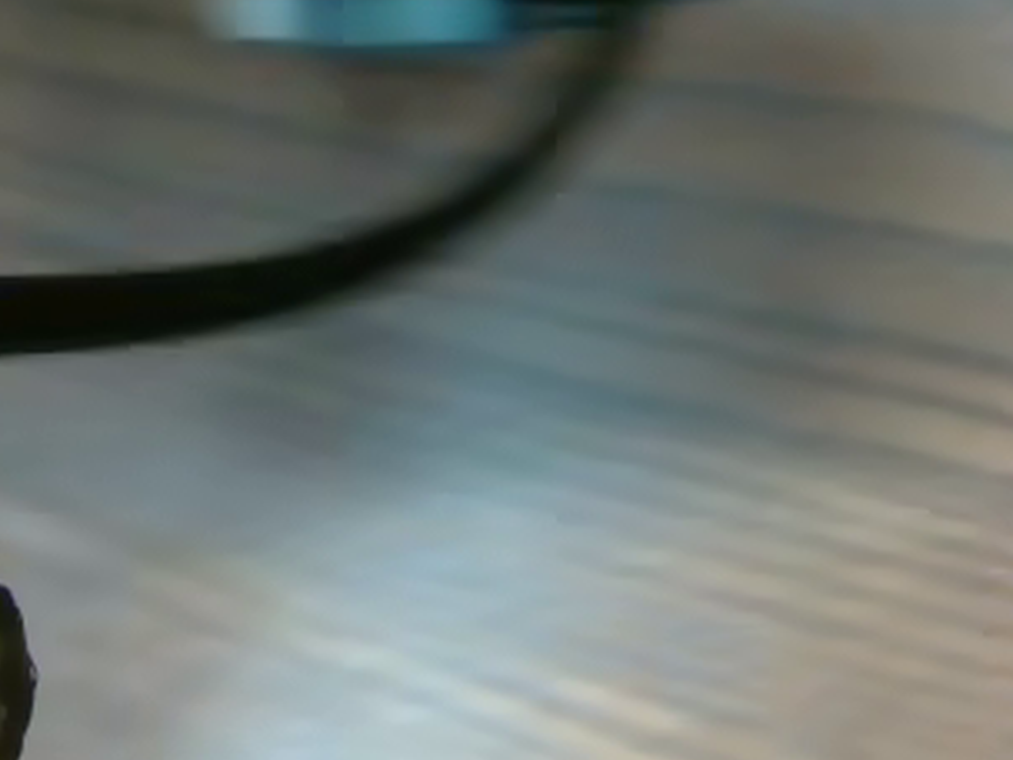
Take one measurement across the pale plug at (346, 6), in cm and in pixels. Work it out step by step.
Physical span ≈ 3.6 cm
Endpoints: (201, 6), (514, 6)
Span in pixels = 514 - 201 = 313 px
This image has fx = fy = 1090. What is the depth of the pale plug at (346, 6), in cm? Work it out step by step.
Distance from the camera = focal length · physical span / span in pixels = 1090 · 3.6 / 313 = 12.5 cm
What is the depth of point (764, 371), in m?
0.14
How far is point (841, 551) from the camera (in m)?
0.15
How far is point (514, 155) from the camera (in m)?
0.13
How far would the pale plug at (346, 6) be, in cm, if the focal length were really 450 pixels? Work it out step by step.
Distance from the camera = focal length · physical span / span in pixels = 450 · 3.6 / 313 = 5.2 cm
